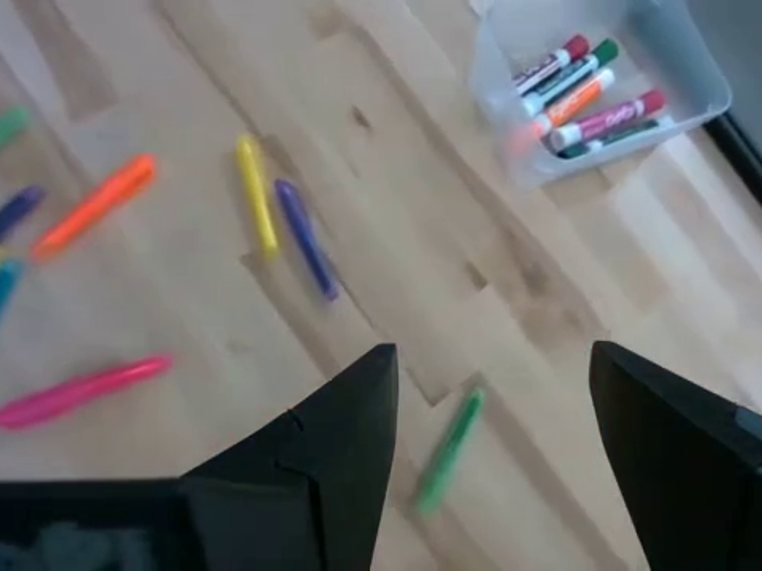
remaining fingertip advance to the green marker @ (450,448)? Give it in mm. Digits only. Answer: 185
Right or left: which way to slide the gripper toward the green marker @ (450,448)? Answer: left
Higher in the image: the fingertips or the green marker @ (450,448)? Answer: the fingertips
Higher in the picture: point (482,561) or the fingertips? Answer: the fingertips
